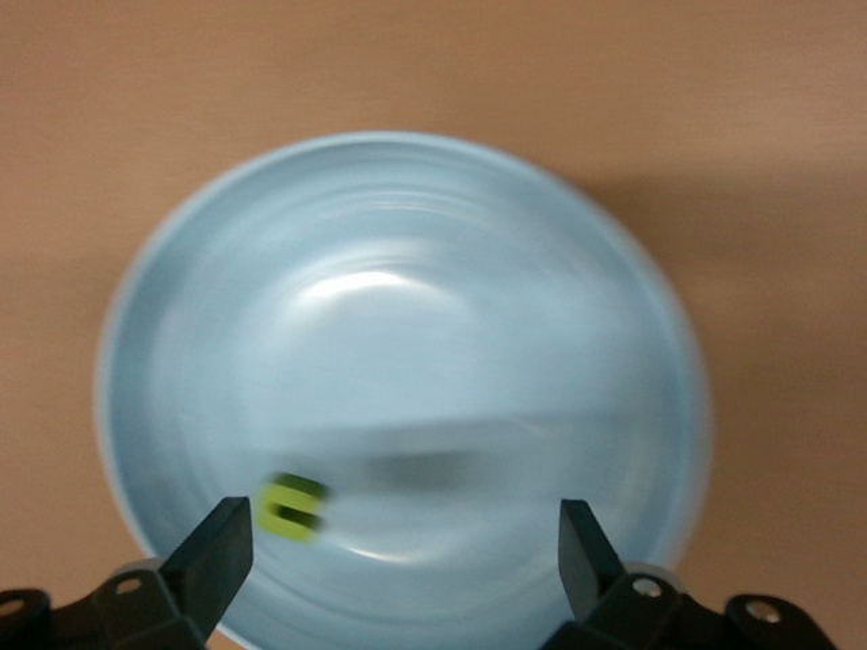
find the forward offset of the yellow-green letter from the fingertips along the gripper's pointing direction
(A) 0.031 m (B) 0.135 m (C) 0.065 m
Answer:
A
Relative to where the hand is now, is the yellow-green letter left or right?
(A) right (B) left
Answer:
B
